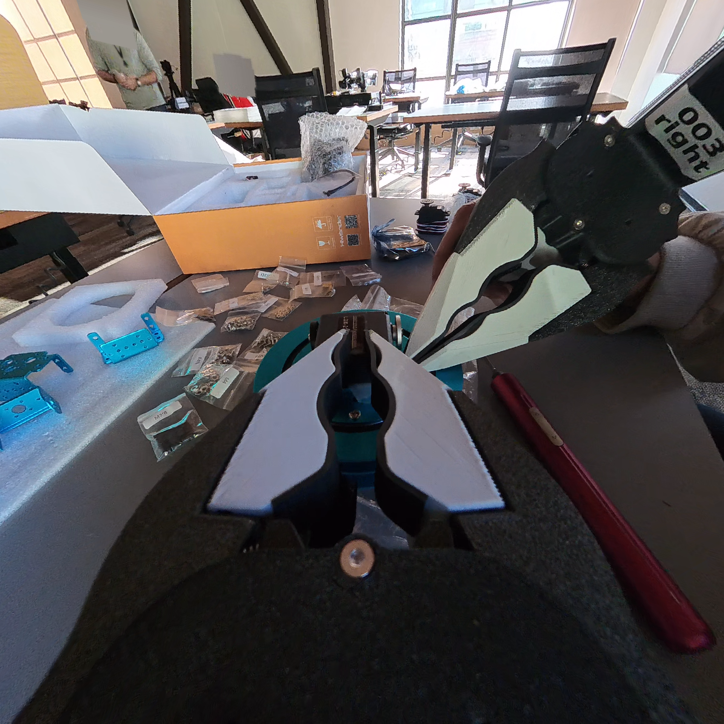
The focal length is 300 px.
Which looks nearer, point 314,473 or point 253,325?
point 314,473

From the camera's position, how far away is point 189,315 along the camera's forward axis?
36.2 cm

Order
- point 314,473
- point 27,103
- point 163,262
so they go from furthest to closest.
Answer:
point 27,103 → point 163,262 → point 314,473

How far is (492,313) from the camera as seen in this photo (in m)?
0.156

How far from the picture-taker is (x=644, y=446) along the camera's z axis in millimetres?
210

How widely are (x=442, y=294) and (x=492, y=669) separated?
0.142m

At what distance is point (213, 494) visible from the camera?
6.6 cm

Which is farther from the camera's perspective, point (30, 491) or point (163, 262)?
point (163, 262)

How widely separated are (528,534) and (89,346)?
43.5 centimetres

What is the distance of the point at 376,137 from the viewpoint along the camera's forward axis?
236.7 cm

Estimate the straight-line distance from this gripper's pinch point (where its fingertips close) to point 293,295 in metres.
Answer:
0.260

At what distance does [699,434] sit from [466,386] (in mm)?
158

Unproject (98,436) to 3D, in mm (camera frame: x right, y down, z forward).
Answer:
(-216, 61, 250)

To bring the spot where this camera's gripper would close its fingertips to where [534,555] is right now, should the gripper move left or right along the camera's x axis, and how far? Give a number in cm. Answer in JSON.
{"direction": "right", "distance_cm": 3.2}

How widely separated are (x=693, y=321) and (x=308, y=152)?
616 mm

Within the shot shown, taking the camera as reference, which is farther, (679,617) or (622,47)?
(622,47)

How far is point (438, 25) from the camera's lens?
14.718ft

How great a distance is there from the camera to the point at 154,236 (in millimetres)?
2855

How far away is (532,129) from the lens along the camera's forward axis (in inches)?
69.78

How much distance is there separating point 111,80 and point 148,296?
4817 mm

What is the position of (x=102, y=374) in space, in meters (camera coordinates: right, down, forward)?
(-0.256, 0.012, 0.300)

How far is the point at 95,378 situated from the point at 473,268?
0.353 metres

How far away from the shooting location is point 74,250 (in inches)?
107.43

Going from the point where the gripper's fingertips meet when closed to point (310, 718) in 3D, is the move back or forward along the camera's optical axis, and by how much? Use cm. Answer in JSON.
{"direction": "back", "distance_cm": 11.6}

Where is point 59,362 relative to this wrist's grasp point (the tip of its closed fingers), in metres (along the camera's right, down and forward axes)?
(-0.295, 0.015, 0.143)

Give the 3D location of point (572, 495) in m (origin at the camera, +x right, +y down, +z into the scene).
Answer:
(0.124, 0.078, 0.179)

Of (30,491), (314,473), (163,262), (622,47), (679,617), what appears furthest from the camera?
(622,47)
